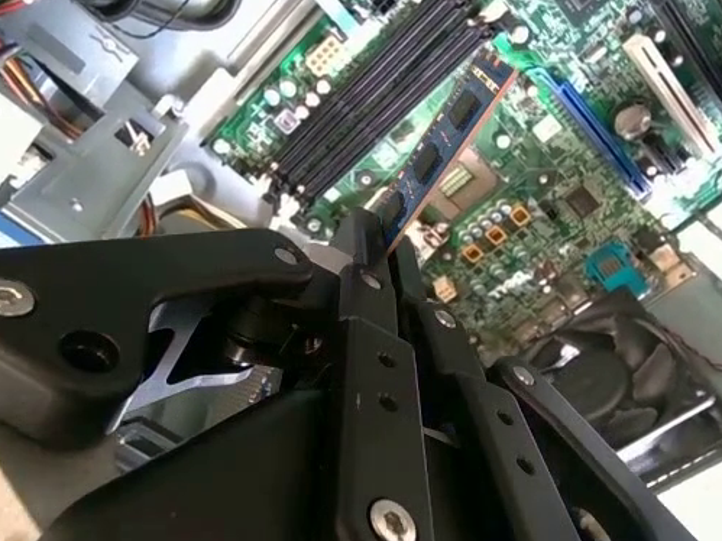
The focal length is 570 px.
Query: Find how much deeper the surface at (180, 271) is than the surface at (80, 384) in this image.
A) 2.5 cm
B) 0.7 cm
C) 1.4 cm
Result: A)
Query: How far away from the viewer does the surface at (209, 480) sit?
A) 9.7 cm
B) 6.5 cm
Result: B)
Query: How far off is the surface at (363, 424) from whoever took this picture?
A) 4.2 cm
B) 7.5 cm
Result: B)
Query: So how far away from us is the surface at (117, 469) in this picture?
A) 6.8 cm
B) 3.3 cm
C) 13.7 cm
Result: A)
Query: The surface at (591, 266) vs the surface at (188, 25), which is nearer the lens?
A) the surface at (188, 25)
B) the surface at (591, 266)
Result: A)
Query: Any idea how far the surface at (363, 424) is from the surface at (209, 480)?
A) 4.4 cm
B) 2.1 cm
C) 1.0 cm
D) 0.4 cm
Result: B)
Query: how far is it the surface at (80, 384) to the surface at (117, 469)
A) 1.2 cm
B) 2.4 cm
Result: A)
